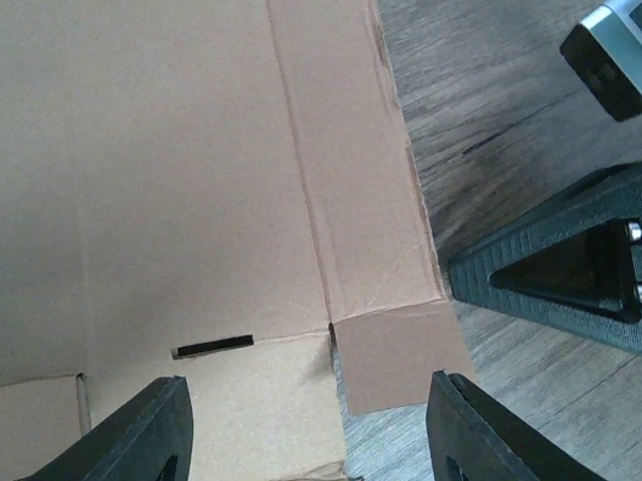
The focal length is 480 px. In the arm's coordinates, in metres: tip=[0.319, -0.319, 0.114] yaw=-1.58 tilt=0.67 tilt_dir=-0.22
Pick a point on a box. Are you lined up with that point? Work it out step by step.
Box: pixel (165, 182)
Spot straight below the gripper: (274, 372)
Gap right in the picture ≈ -0.042 m
Gap up in the picture ≈ 0.071 m
Picture right, in the arm's axes = (cos(yaw), sin(yaw)) = (cos(-1.58), sin(-1.58)) = (-0.009, -1.000)
Picture up, in the arm's axes = (-sin(yaw), cos(yaw)) = (1.000, -0.009)
Move = gap right × picture right + gap up × picture up = -0.042 × (-0.009, -1.000) + 0.071 × (1.000, -0.009) = (0.071, 0.041) m
Target = tip + move = (0.319, -0.319) + (0.071, 0.041) = (0.390, -0.278) m
Distance to move = √(0.071² + 0.041²) = 0.082 m
Lined up (within 0.02 m)? 0.082 ≥ 0.02, so no
